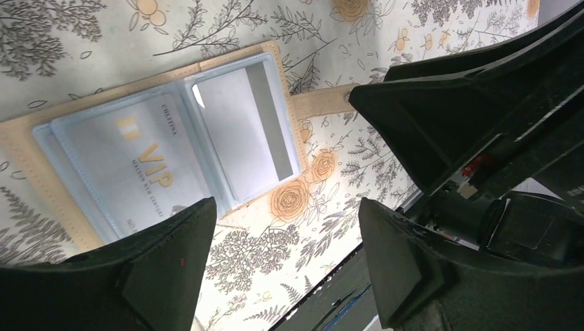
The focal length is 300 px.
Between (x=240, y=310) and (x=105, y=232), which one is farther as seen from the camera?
(x=240, y=310)

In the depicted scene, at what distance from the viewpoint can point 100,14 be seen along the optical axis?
5.79 inches

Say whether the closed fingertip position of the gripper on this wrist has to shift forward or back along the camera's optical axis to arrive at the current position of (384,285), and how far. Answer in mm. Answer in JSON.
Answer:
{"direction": "back", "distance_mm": 38}

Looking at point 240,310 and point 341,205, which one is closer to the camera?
point 240,310

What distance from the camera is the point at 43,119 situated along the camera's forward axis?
14.5cm

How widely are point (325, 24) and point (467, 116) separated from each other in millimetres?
133

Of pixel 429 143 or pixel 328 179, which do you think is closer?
pixel 429 143

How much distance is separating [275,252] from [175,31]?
0.183m

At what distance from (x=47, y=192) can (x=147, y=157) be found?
0.169 feet

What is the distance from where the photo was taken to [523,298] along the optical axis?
48 millimetres

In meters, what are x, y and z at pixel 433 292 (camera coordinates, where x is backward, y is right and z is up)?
(-0.073, 0.035, -0.031)

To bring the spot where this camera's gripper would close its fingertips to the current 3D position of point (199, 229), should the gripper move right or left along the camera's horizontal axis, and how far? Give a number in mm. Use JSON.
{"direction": "left", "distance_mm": 36}

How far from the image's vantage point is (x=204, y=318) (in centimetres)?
23.1

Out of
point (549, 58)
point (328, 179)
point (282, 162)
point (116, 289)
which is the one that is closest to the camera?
point (116, 289)

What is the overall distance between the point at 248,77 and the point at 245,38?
25 mm

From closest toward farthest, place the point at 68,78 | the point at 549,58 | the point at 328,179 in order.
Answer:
the point at 549,58 → the point at 68,78 → the point at 328,179

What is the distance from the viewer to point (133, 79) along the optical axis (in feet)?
0.534

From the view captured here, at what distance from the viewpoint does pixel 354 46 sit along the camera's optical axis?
0.815 feet

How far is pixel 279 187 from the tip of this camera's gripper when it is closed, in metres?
0.093

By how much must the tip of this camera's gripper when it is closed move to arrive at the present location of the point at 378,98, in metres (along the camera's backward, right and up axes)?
(-0.026, 0.053, 0.061)

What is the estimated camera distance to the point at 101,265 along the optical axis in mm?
64

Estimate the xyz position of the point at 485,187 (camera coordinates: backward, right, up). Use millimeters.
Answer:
(-151, 99, -10)

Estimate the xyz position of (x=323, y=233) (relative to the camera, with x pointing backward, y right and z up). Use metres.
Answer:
(-0.287, 0.029, -0.062)

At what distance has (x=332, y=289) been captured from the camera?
31.7 centimetres

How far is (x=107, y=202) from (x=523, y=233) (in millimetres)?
358

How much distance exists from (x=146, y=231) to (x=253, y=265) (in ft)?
0.530

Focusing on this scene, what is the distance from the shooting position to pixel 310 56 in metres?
0.226
